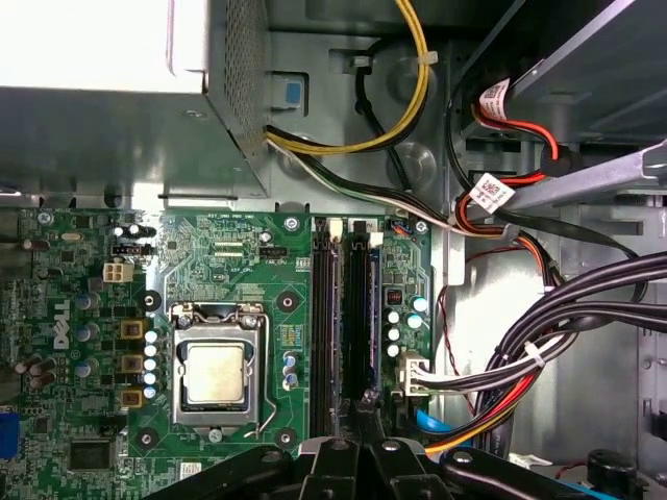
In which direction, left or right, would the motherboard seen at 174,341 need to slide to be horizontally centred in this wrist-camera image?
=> Right
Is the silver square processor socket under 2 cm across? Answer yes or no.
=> No
